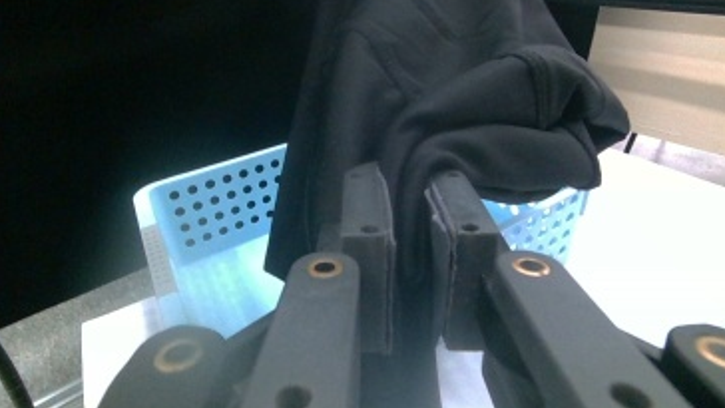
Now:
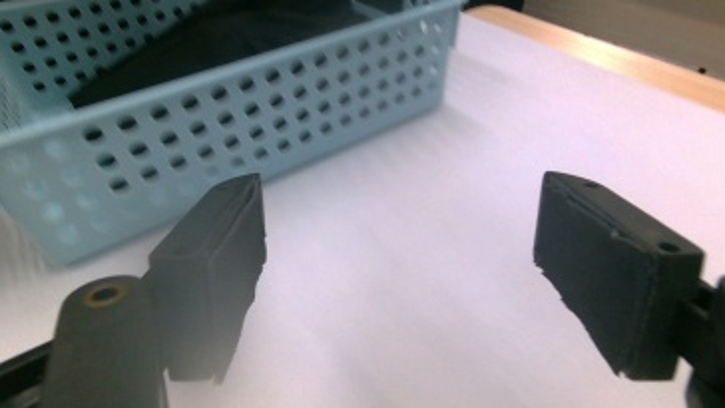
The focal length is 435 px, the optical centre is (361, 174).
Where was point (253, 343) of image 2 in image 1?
out of view
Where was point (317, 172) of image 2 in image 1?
hidden
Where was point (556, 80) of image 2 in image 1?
[673, 232]
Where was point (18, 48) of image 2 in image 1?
[180, 213]
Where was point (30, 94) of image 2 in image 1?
[182, 249]
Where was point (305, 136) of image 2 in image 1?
hidden
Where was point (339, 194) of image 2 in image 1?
hidden
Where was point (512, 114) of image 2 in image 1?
[642, 274]
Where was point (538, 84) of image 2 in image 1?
[657, 237]
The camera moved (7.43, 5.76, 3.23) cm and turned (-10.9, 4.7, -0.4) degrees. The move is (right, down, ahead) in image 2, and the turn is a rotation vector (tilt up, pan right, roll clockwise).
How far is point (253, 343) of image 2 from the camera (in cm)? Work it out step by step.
Match in image 1: out of view, so can't triangulate
Depth by eye ≈ 19.3 cm
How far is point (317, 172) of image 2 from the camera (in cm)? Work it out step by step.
Match in image 1: hidden, so can't triangulate
Depth by eye ≈ 28.1 cm
